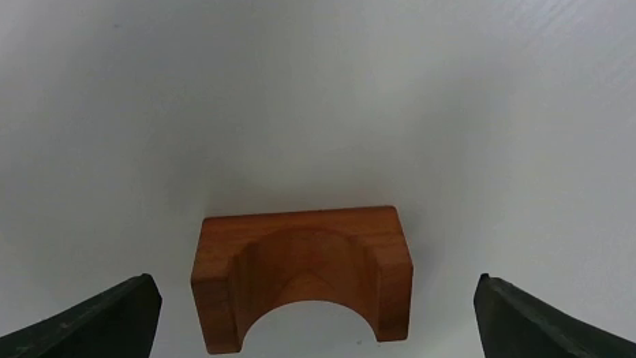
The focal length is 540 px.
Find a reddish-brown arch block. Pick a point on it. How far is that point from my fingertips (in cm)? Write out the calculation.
Where the fingertips would meet: at (313, 288), depth ≈ 14.9 cm
Reddish-brown arch block: at (258, 263), depth ≈ 15.7 cm
Ahead = object depth − fingertip depth = 15.7 − 14.9 = 0.8 cm
Right of the fingertips ≈ -1.7 cm
Down from the fingertips ≈ -0.7 cm
Straight-line distance = √(ahead² + right² + down²) = √(0.8² + (-1.7)² + (-0.7)²) = 2.0 cm
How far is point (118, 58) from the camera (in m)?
0.134
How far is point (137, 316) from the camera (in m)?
0.136
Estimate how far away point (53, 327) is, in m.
0.104
